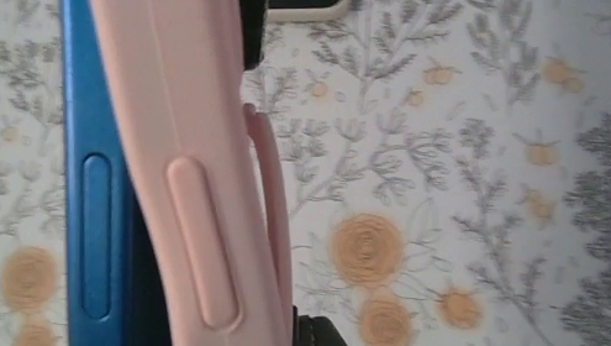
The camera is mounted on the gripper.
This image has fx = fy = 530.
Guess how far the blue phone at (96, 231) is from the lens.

5.6 cm

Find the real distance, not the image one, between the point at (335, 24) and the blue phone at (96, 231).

28.4 cm

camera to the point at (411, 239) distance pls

29.1 cm

